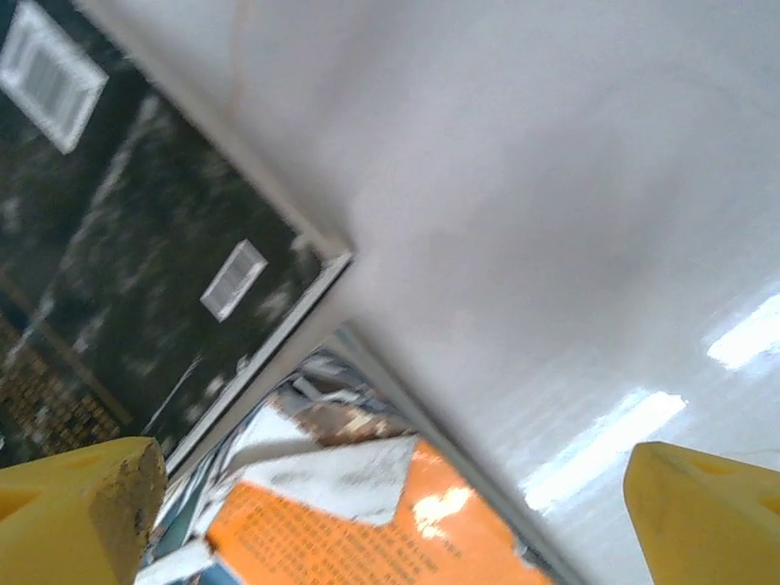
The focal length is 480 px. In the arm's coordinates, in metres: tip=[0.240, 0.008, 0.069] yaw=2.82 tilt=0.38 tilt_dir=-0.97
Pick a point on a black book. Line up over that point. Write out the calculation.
Black book: pixel (111, 244)
Going straight down, the gripper lands at: (446, 367)
Offset right in the image ≈ -0.111 m
Offset up in the image ≈ 0.033 m
Image right, in the arm's axes = (cos(yaw), sin(yaw)) = (cos(2.82), sin(2.82)) = (-0.949, 0.316)
Image up, in the arm's axes = (-sin(yaw), cos(yaw)) = (-0.316, -0.949)
Move = offset right * image right + offset up * image up = -0.111 * (-0.949, 0.316) + 0.033 * (-0.316, -0.949) = (0.095, -0.066) m
Goal = tip + move = (0.240, 0.008) + (0.095, -0.066) = (0.335, -0.058) m
Distance to move = sqrt(0.095^2 + (-0.066)^2) = 0.116 m
Lined up before moving (within 0.02 m)? 0.116 >= 0.02, so no
